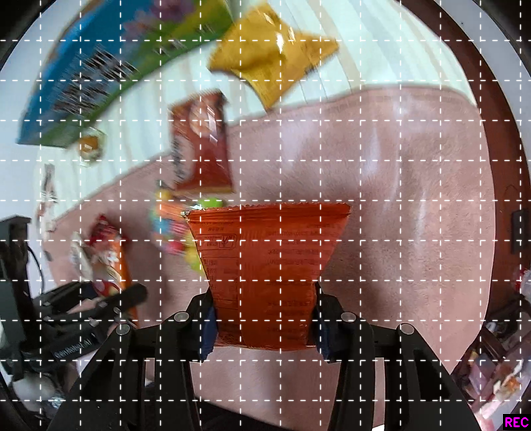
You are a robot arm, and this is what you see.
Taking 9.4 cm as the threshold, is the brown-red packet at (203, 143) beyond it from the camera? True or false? true
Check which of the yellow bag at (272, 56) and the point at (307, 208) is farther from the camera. the yellow bag at (272, 56)
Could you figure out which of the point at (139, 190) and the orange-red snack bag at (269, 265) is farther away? the point at (139, 190)
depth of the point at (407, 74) 10.4 cm
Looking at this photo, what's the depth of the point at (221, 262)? 8.4 cm
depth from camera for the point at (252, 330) 8.4 cm
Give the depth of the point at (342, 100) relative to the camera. 12.9 cm
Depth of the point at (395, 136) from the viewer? 12.0 cm
